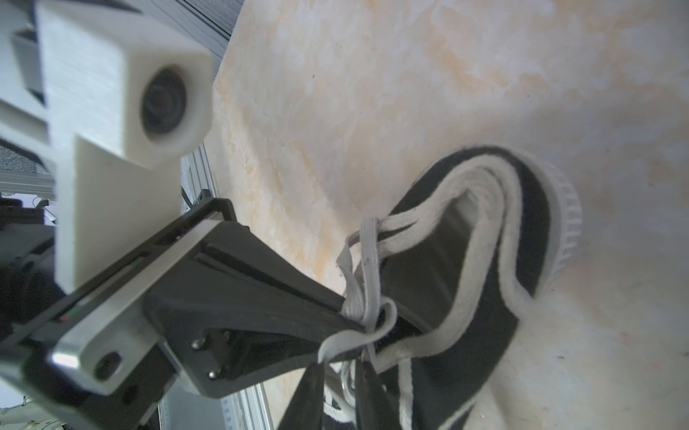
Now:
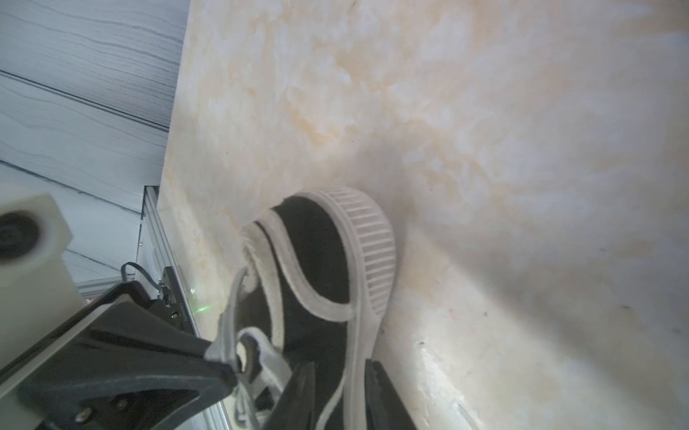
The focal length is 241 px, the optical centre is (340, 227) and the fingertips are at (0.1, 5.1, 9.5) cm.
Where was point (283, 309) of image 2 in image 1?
[481, 293]
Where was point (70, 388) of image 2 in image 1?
[200, 312]
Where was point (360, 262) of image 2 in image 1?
[559, 254]
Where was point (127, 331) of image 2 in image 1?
[249, 259]
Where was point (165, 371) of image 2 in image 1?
[299, 317]
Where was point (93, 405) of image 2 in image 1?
[209, 333]
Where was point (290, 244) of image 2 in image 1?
[517, 214]
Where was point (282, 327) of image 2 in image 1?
[472, 313]
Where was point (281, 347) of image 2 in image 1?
[460, 334]
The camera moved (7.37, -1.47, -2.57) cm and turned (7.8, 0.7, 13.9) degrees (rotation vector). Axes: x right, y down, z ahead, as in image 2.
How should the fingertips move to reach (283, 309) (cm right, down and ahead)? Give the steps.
Same point in image 1: (481, 293)
Lens distortion: small
Without the rotation = (481, 293) rotated by (-7.8, -0.7, -13.9) degrees = (498, 291)
Shift in x = 498 − 283 = 215 px
Pixels from centre = 498 − 340 = 158 px
Depth = (focal length × move right − pixels from centre × move ahead) / shift = (241 × 7.37 − 158 × (-2.57)) / 215 = (1776.17 − (-406.06)) / 215 = 2182.23 / 215 = 10.1 cm
Right of the camera ≈ -2.4 cm
Down from the camera ≈ 3.2 cm
From the fingertips = (right, down, depth) − fingertips = (-2.4, 3.2, 10.1) − (0.1, 5.1, 9.5) = (-2.5, -1.9, 0.6) cm
Is that point where the fingertips would close? maybe
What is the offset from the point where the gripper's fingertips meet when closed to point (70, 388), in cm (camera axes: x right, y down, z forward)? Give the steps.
Same point in image 1: (200, 312)
Lens distortion: small
Without the rotation = (200, 312) rotated by (-7.8, -0.7, -13.9) degrees = (217, 386)
Shift in x = 217 − 70 = 147 px
Pixels from centre = 217 − 340 = -123 px
Depth = (focal length × move right − pixels from centre × move ahead) / shift = (241 × 7.37 − (-123) × (-2.57)) / 147 = (1776.17 − 316.11) / 147 = 1460.06 / 147 = 9.9 cm
Right of the camera ≈ -11.2 cm
Down from the camera ≈ 6.2 cm
From the fingertips = (right, down, depth) − fingertips = (-11.2, 6.2, 9.9) − (0.1, 5.1, 9.5) = (-11.3, 1.1, 0.4) cm
Is that point where the fingertips would close? no
